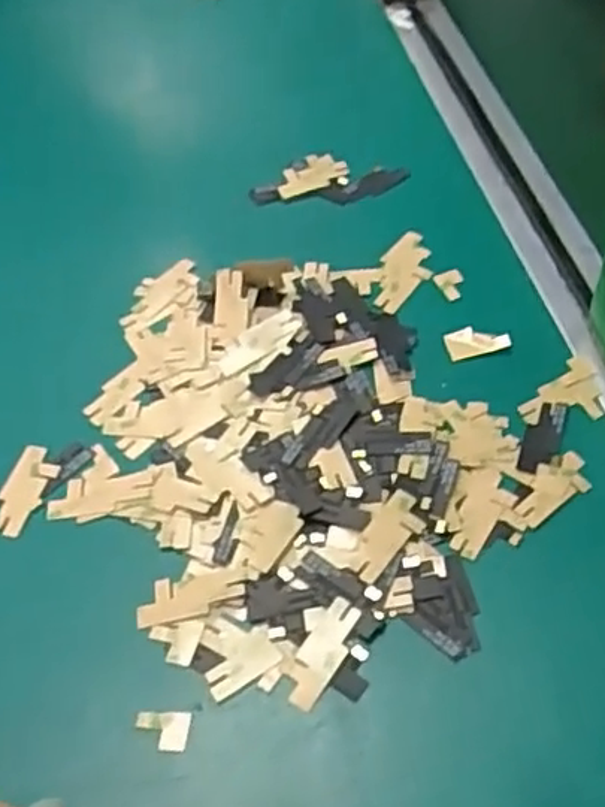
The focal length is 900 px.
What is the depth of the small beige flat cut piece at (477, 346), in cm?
41.3
